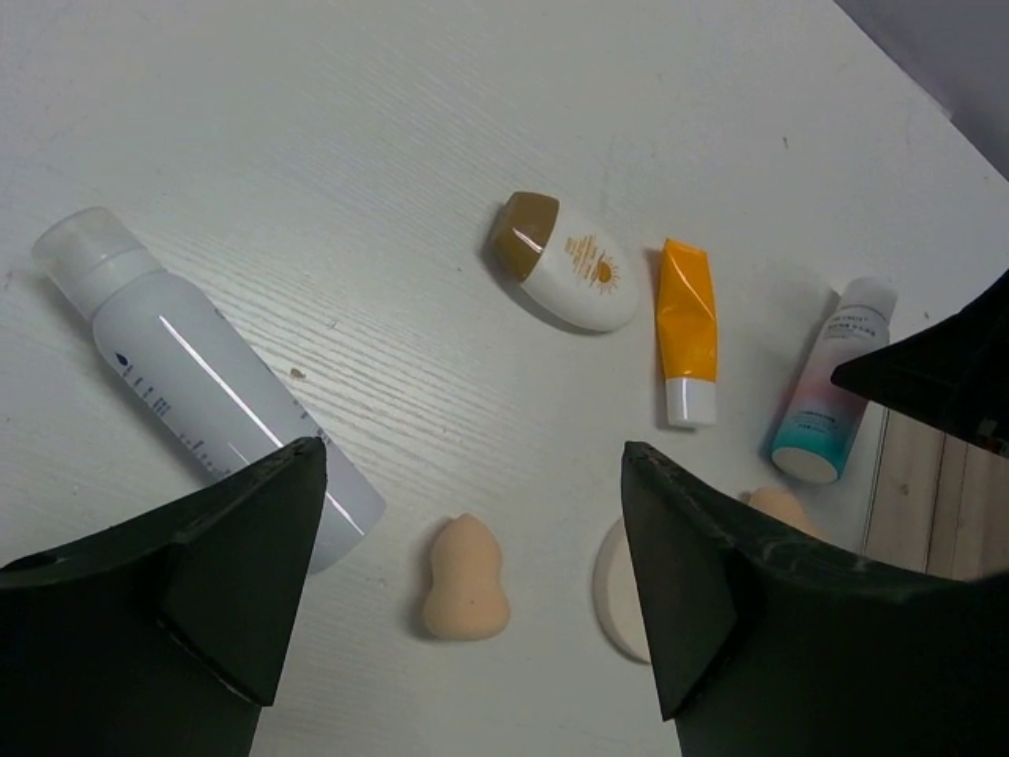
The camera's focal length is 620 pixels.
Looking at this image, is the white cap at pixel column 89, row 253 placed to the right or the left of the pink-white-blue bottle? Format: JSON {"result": "left"}
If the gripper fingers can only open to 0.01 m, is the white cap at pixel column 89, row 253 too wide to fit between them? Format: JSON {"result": true}
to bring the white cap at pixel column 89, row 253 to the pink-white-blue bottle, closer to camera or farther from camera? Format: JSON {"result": "farther"}
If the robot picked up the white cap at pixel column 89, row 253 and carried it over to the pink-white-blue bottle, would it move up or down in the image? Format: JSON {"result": "down"}
